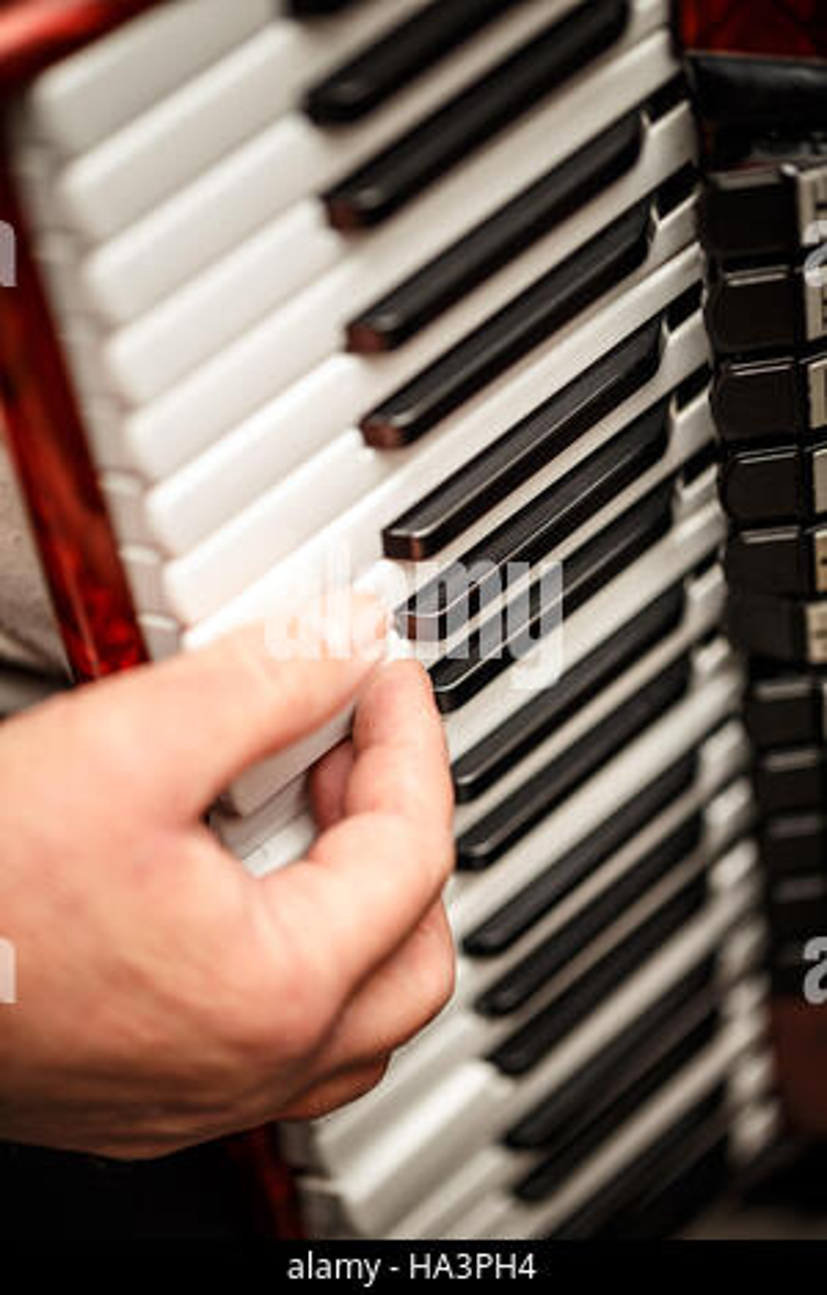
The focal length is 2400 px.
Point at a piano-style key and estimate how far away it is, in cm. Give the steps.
Position in the image: (310, 232)
Endpoints: (84, 287), (674, 73)
Apparent size = √((674 − 84)² + (287 − 73)²) = 628 px
Physical size ≈ 11.9 cm
Distance from the camera = focal length × physical size ÷ apparent size = 2400 × 11.9 ÷ 628 = 45.5 cm
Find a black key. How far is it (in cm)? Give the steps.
Position in the image: (497, 241)
Endpoints: (351, 348), (640, 130)
Apparent size = √((640 − 351)² + (348 − 130)²) = 362 px
Physical size ≈ 7.4 cm
Distance from the camera = focal length × physical size ÷ apparent size = 2400 × 7.4 ÷ 362 = 49.1 cm
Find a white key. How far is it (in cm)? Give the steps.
Position in the image: (321, 340)
Endpoints: (122, 444), (690, 213)
Apparent size = √((690 − 122)² + (444 − 213)²) = 613 px
Physical size ≈ 11.9 cm
Distance from the camera = focal length × physical size ÷ apparent size = 2400 × 11.9 ÷ 613 = 46.6 cm
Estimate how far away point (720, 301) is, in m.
0.51
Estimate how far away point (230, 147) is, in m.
0.44
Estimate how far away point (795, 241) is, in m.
0.50
